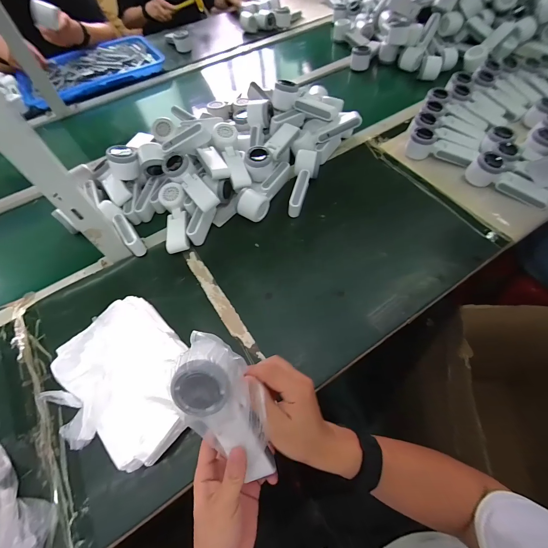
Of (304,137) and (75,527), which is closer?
(75,527)

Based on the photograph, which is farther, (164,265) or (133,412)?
(164,265)

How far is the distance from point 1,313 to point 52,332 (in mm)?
126

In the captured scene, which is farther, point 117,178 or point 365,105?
point 365,105

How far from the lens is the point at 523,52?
0.82m

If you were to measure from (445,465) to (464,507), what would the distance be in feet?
0.13

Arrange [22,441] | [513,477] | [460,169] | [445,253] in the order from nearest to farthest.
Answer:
[22,441]
[445,253]
[460,169]
[513,477]

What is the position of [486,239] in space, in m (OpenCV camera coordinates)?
(0.396, -0.064, 0.526)

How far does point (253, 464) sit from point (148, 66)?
1.23 meters

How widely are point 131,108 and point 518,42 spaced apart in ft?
4.59

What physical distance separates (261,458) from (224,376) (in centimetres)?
11.2

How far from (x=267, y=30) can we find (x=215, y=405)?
1419 mm

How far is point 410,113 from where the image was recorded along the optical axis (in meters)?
0.72

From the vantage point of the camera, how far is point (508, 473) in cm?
89.7

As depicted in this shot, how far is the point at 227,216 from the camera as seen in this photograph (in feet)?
2.00

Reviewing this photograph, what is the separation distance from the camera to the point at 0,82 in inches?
36.10

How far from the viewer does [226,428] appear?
30.0 centimetres

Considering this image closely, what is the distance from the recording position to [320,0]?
1.22m

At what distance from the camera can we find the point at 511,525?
261mm

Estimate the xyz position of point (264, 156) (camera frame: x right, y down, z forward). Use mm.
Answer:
(-19, -242, 579)

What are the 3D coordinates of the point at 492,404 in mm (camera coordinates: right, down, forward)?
(660, 394, 850)

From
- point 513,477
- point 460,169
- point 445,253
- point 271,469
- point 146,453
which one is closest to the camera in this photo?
point 271,469

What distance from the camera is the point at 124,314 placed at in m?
0.46
